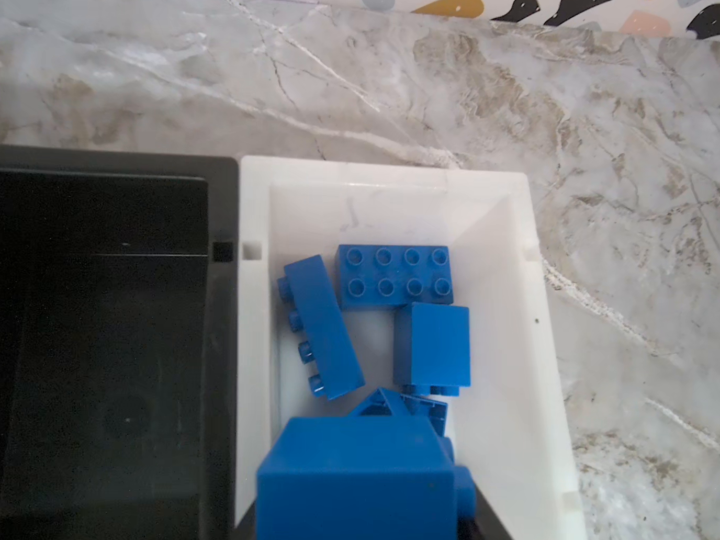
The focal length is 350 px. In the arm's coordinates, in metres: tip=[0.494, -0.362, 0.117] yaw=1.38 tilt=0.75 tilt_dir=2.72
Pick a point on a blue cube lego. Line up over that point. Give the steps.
Blue cube lego: pixel (360, 503)
Spot straight below the gripper: (363, 497)
Error right in the image: about -0.007 m
Error up in the image: about 0.006 m
Image right, in the arm's axes = (cos(yaw), sin(yaw)) = (cos(1.38), sin(1.38)) = (0.190, 0.982)
Image up, in the arm's axes = (-sin(yaw), cos(yaw)) = (-0.982, 0.190)
Move = error right * image right + error up * image up = -0.007 * (0.190, 0.982) + 0.006 * (-0.982, 0.190) = (-0.007, -0.006) m
Goal = tip + move = (0.494, -0.362) + (-0.007, -0.006) = (0.487, -0.368) m
Distance to move = sqrt((-0.007)^2 + (-0.006)^2) = 0.009 m
Lined up to begin with (within 0.02 m)? 0.009 < 0.02, so yes
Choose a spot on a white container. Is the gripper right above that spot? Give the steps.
White container: pixel (312, 204)
Spot straight below the gripper: (363, 497)
Error right in the image: about -0.015 m
Error up in the image: about 0.097 m
Image right, in the arm's axes = (cos(yaw), sin(yaw)) = (cos(1.38), sin(1.38)) = (0.190, 0.982)
Image up, in the arm's axes = (-sin(yaw), cos(yaw)) = (-0.982, 0.190)
Move = error right * image right + error up * image up = -0.015 * (0.190, 0.982) + 0.097 * (-0.982, 0.190) = (-0.098, 0.004) m
Goal = tip + move = (0.494, -0.362) + (-0.098, 0.004) = (0.396, -0.358) m
Distance to move = sqrt((-0.098)^2 + 0.004^2) = 0.098 m
Lined up (within 0.02 m)? 0.098 >= 0.02, so no
